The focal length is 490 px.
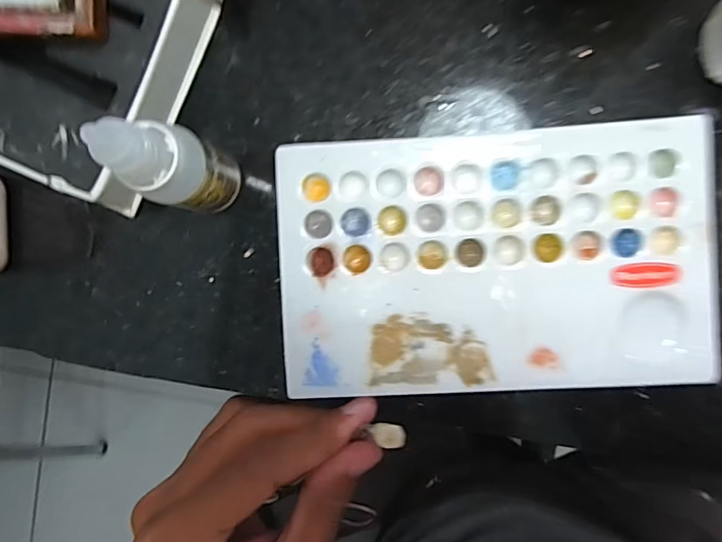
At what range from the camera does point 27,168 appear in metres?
0.182

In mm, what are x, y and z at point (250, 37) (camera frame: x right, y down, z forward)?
(-43, -92, 197)

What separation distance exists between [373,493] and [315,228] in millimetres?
299

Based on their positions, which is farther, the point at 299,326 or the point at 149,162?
the point at 299,326

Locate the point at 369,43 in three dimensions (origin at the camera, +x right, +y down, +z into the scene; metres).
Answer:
(0.004, -0.088, 0.191)

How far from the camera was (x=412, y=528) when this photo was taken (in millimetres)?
400

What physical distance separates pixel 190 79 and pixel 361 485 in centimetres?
33.4

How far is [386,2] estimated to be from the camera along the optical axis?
191 millimetres

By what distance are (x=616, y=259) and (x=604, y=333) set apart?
0.088 ft

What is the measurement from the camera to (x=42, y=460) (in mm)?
1090

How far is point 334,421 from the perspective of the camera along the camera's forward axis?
18.5 cm

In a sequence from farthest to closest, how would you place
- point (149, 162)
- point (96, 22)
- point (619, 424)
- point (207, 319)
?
point (619, 424)
point (207, 319)
point (96, 22)
point (149, 162)

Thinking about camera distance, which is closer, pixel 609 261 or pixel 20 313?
pixel 609 261

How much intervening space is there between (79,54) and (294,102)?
0.075m

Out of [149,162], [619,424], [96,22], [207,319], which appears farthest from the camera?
[619,424]

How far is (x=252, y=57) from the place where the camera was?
7.75 inches

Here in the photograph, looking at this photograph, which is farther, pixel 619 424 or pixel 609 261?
pixel 619 424

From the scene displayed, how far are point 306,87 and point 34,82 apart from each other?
9.6cm

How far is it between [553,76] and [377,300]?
0.108 m

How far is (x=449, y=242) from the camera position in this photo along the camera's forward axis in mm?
179

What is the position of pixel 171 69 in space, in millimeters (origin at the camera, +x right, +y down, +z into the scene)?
(-69, -74, 186)

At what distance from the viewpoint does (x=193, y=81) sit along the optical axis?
20.0 cm

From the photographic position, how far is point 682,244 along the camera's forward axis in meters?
0.169
